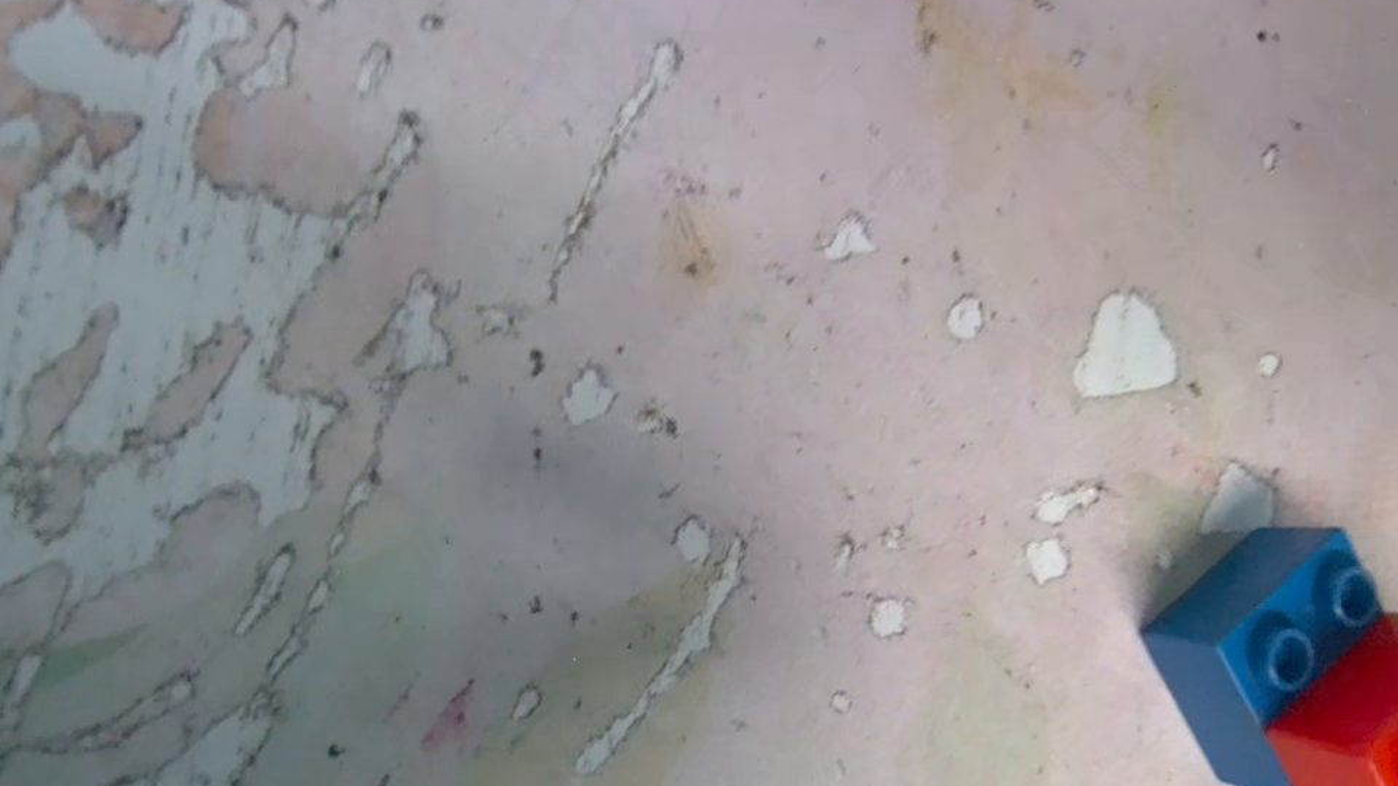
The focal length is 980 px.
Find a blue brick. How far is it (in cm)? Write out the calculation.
Pixel: (1276, 613)
Edge pixels: (1204, 752), (1302, 528)
Size in the image = √((1302 - 1204)² + (752 - 528)²) = 244 px
Real size ≈ 4.0 cm
Depth = focal length × real size / size in the image = 980 × 4.0 / 244 = 16.1 cm
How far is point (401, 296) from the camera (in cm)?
13.5
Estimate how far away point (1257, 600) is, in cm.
16.1
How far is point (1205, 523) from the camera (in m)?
0.176
